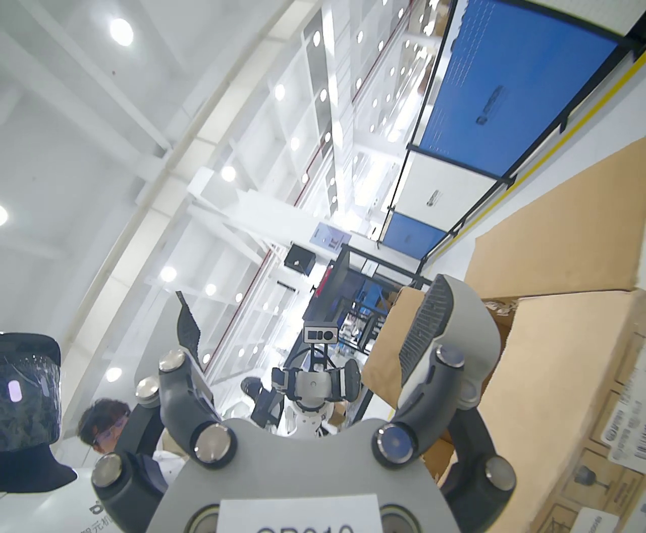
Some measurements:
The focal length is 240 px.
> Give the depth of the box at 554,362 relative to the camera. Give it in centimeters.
About 17.5 centimeters.
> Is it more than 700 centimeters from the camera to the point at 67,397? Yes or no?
no
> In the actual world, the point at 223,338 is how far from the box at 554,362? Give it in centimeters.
It comes to 657.3 centimeters.
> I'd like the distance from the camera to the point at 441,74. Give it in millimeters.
Approximately 1744 millimeters.
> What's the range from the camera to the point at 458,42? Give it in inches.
58.9 inches or so.
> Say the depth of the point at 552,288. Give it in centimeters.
Approximately 19.9 centimeters.
